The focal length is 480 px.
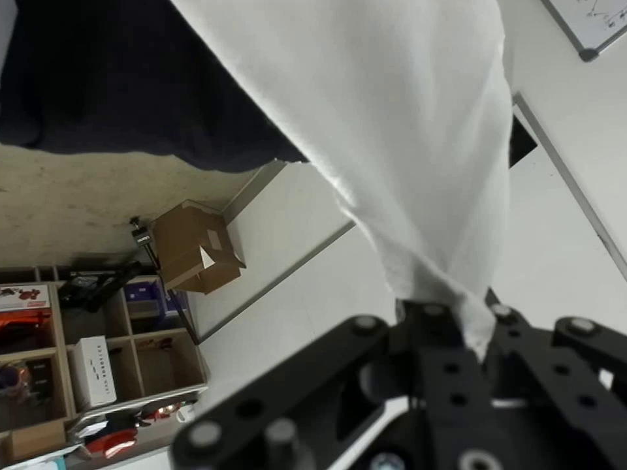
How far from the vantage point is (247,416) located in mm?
92

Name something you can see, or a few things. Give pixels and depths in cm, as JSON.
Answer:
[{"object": "cloth", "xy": [413, 130], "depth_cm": 14.4}]

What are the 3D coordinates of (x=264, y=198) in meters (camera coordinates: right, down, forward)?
(-0.293, -0.222, 2.903)

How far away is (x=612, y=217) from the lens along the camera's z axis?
1.502 m

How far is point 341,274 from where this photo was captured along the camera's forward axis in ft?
7.999

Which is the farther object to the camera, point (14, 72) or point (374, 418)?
point (14, 72)

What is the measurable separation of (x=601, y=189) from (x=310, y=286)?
1.513 metres

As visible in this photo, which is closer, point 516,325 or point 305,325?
point 516,325

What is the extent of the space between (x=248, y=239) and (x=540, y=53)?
6.400 ft

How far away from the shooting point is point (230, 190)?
116.97 inches

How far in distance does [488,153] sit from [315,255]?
2.455 m

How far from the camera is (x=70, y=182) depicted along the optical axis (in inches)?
92.78

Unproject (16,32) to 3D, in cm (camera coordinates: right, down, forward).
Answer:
(-21.5, -14.7, 36.5)

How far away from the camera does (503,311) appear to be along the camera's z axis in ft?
0.415

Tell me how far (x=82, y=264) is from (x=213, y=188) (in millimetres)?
1108

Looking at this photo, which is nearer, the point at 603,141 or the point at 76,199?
the point at 603,141

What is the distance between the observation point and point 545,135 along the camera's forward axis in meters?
1.631

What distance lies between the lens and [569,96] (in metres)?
1.565
